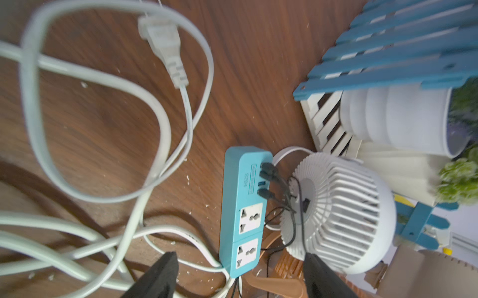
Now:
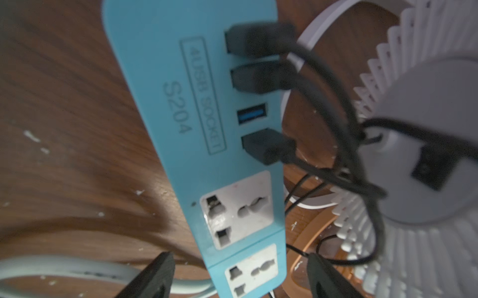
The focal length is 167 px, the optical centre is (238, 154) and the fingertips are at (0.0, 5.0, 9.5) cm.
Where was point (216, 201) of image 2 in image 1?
[244, 211]
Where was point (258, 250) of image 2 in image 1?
[251, 240]
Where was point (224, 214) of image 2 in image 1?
[245, 217]
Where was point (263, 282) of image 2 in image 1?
[248, 262]
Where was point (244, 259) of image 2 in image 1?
[245, 243]
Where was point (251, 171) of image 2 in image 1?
[257, 202]
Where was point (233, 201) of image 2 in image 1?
[249, 213]
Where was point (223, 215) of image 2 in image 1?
[245, 217]
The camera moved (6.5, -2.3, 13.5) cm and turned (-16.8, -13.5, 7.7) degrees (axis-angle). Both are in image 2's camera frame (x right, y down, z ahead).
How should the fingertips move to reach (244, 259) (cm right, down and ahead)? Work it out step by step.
Match in image 1: (245, 243)
Lens distortion: small
Corrected for the turn = (245, 243) rotated by (16.8, 13.5, -7.7) degrees = (291, 185)
Parallax in y = 185 − 259 = -74 px
Pixels from centre = 185 − 154 = 31 px
Depth = (focal length × move down − pixels from centre × move ahead) / parallax = (167 × (-2.3) − 31 × 13.5) / (-74) = (-384.1 − 418.5) / (-74) = -802.6 / (-74) = 10.8 cm
Right of the camera ≈ 0.4 cm
Down from the camera ≈ 6.3 cm
Offset = (right, down, depth) − fingertips = (0.4, 6.3, 10.8) − (0.0, 5.0, 9.5) = (0.4, 1.3, 1.3) cm
Between the fingers? maybe
